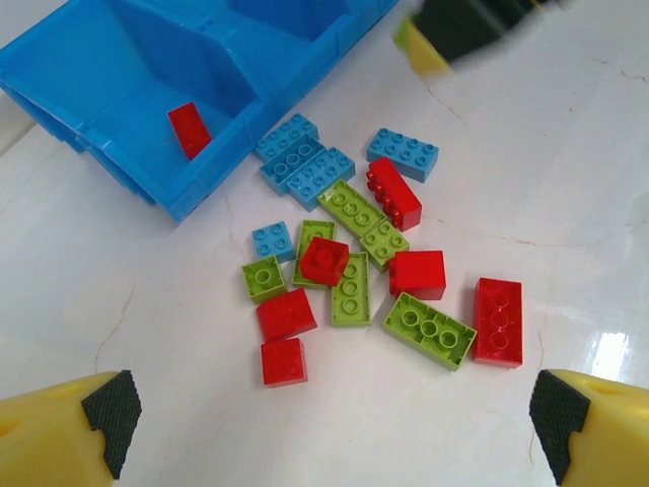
<question>Quick one: depth of the red brick located at (190, 129)?</question>
<answer>~427 millimetres.</answer>
<question>How far off is pixel (491, 459) from whoever took this picture?</question>
<answer>~278 millimetres.</answer>
<question>distance from camera to the bin located at (208, 170)?</question>
<answer>~377 millimetres.</answer>
<question>Length of the straight line joining the bin located at (208, 170) and pixel (140, 450)?</question>
<answer>~244 millimetres.</answer>
<question>From the camera's point of view, is pixel (166, 228) or pixel (140, 450) farther away?</question>
<answer>Pixel (166, 228).</answer>
